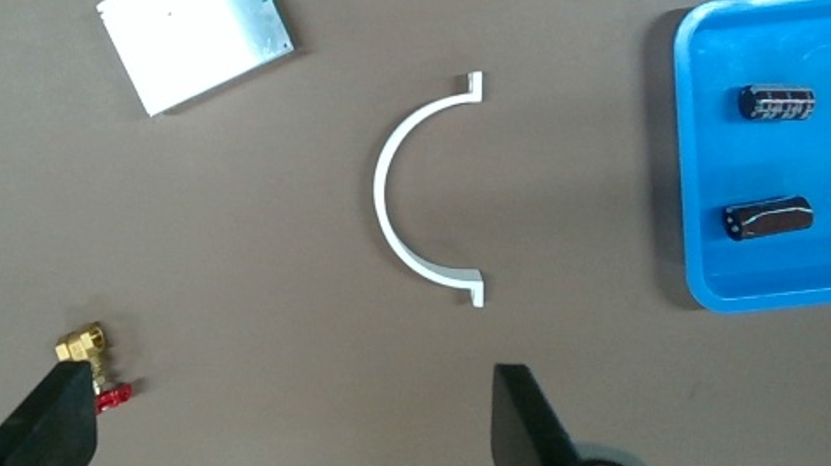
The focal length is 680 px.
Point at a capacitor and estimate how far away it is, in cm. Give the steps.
Position in the image: (767, 219)
Edge pixels: (725, 225), (811, 210)
Size in pixels = √((811 - 725)² + (225 - 210)²) = 87 px
Real size ≈ 7.0 cm
Distance = focal length × real size / size in pixels = 680 × 7.0 / 87 = 54.7 cm
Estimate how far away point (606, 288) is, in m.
0.60
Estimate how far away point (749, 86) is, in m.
0.56
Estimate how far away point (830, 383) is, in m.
0.61
